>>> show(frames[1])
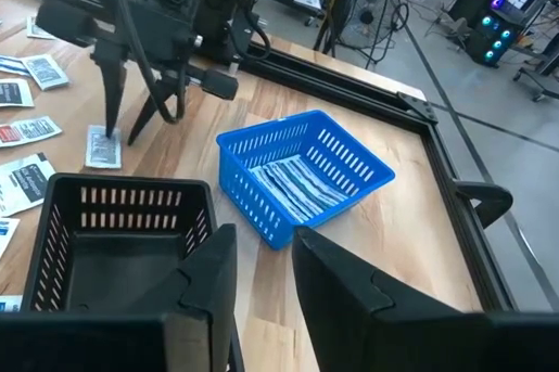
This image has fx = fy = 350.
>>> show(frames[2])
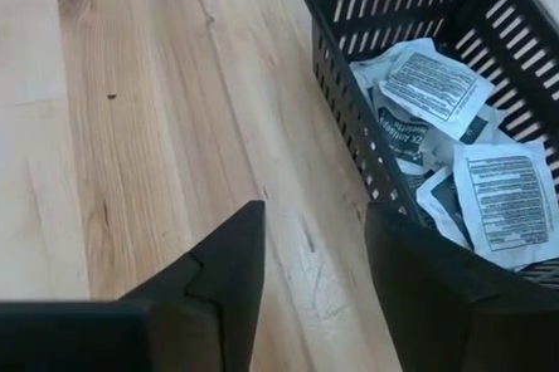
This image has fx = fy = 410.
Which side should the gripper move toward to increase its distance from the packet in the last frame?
Left
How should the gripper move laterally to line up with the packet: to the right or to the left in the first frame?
Left
